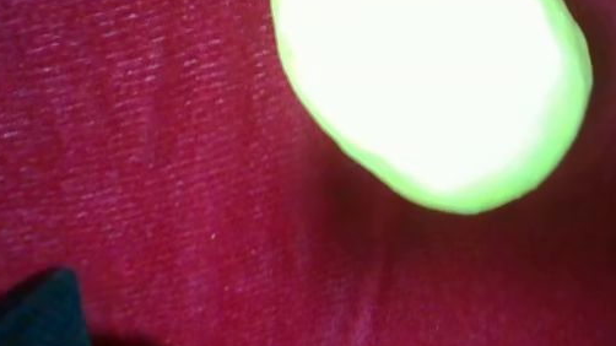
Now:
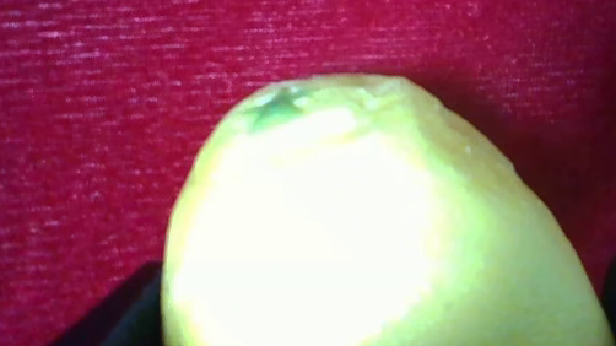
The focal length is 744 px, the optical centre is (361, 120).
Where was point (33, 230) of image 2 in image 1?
[201, 52]
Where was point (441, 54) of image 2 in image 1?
out of view
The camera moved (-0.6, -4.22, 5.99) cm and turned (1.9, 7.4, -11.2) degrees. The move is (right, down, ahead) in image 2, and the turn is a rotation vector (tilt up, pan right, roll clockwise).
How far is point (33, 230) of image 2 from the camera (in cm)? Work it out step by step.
Same point in image 1: (201, 52)
Lens distortion: small
Corrected for the turn = (201, 52) rotated by (-1.9, -7.4, 11.2) degrees = (113, 34)
Disparity in y = 34 − 230 = -196 px
Pixels from centre = 34 − 120 = -86 px
Depth = (focal length × move down − pixels from centre × move ahead) / disparity = (744 × (-4.22) − (-86) × 5.99) / (-196) = (-3139.68 − (-515.14)) / (-196) = -2624.54 / (-196) = 13.4 cm
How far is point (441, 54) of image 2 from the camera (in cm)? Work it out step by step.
Same point in image 1: out of view, so can't triangulate
Depth ≈ 13.9 cm
